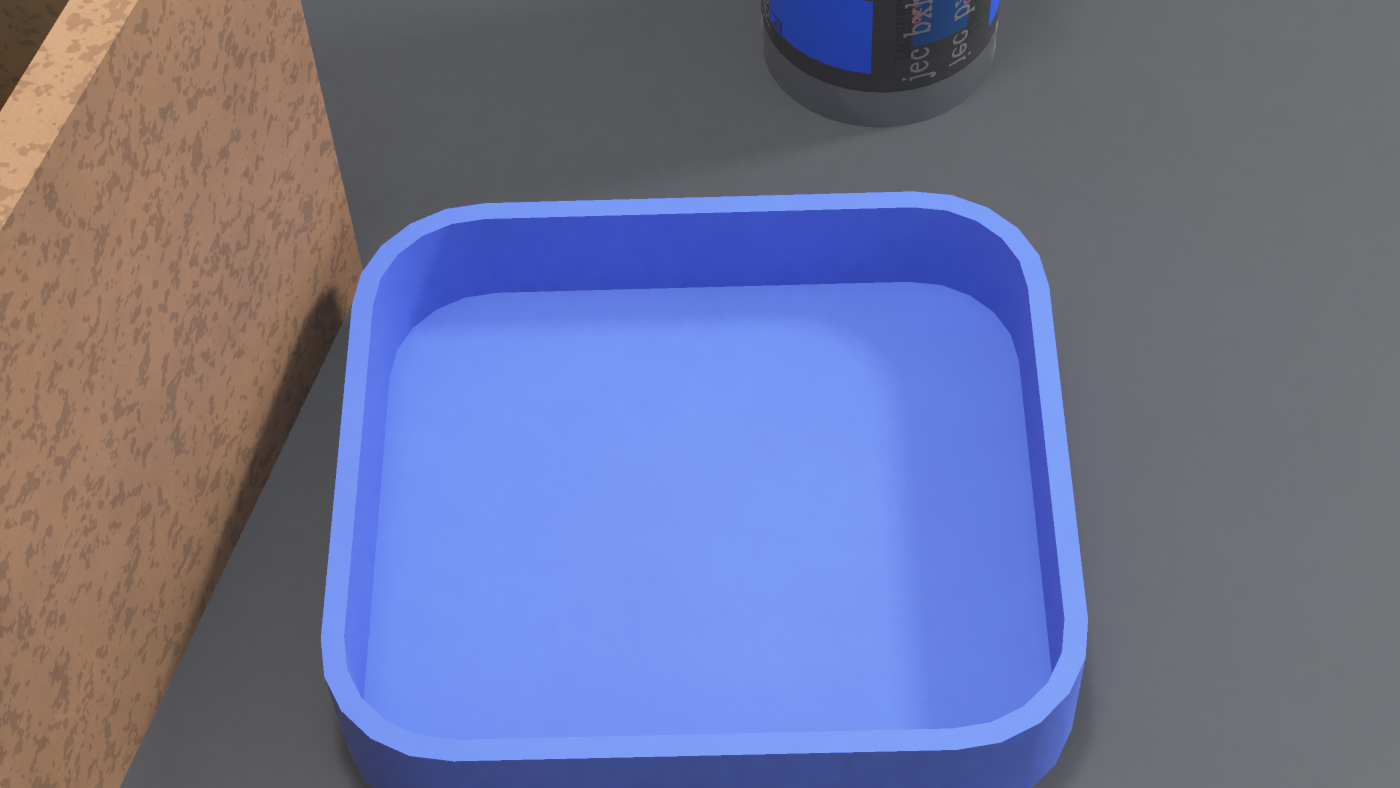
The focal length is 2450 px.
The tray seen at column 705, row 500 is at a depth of 63cm.
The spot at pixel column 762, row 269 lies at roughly 67cm from the camera.
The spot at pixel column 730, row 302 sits 67cm from the camera.
